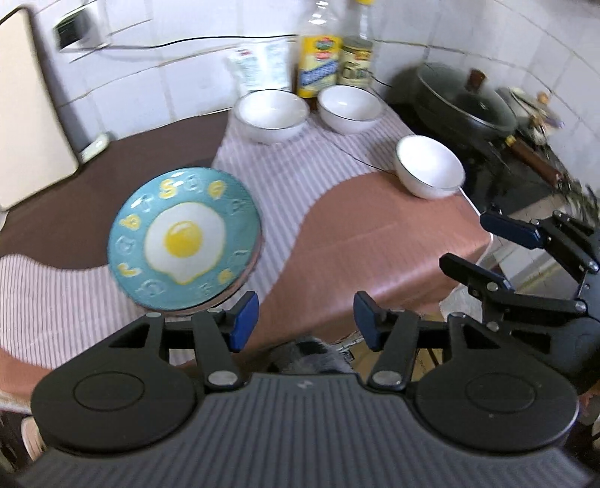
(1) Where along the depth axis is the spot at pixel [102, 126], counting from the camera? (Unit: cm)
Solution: 42.1 cm.
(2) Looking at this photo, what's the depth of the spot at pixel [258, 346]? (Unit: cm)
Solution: 31.8 cm.
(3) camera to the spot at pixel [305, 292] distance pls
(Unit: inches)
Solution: 13.5 in.
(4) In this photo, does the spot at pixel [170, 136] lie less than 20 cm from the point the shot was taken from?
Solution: No.
